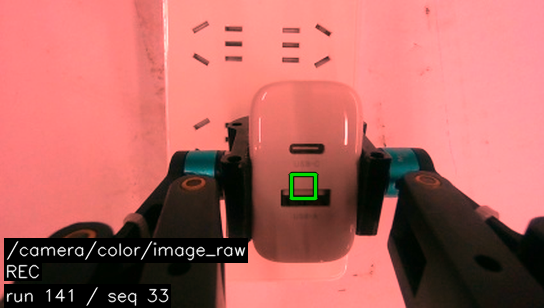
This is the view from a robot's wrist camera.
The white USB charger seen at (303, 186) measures twenty-six millimetres across.
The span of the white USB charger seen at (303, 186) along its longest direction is forty-five millimetres.
